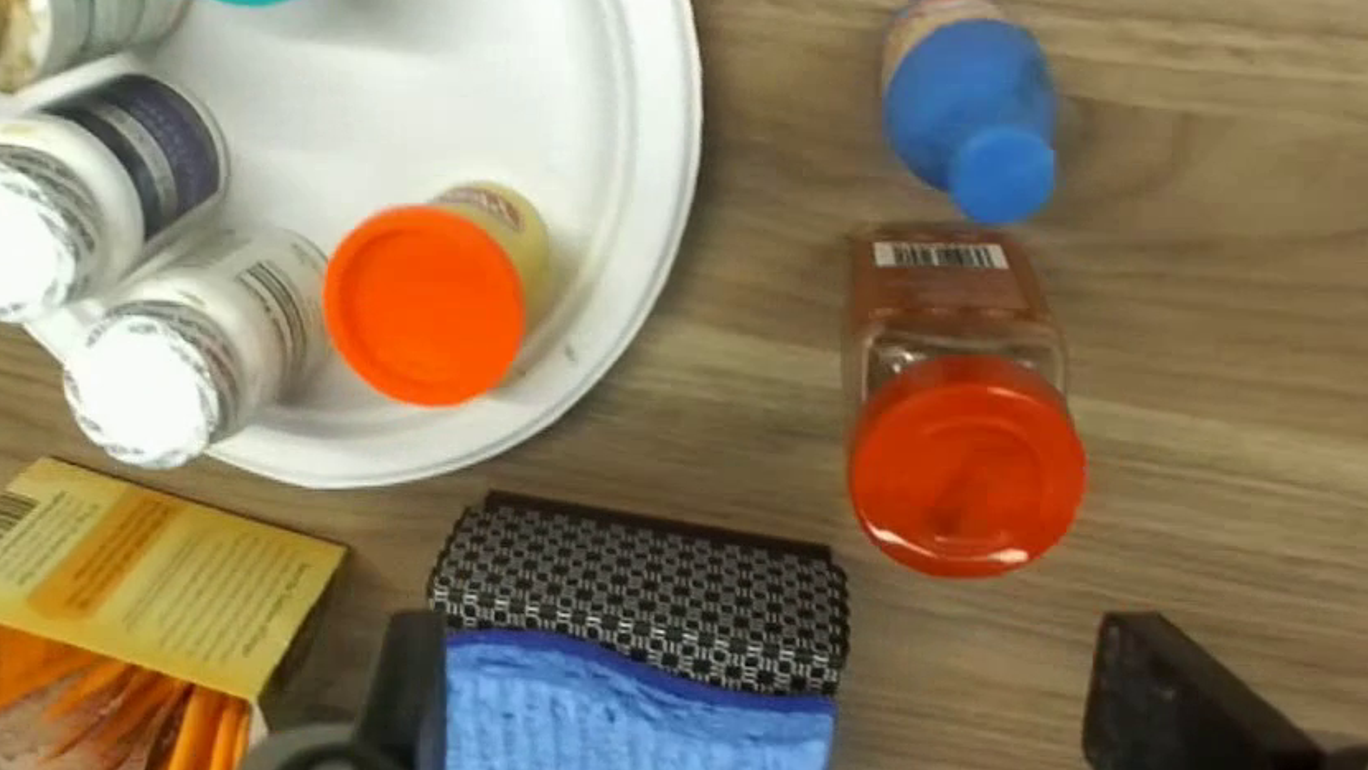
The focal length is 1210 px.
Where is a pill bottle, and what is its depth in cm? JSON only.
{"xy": [51, 205], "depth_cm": 27.2}
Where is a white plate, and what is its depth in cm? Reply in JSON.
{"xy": [483, 56], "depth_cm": 31.8}
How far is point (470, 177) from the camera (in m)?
0.34
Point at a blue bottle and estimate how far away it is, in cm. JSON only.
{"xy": [968, 78], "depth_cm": 22.5}
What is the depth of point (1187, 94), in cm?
29.0
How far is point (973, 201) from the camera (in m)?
0.20
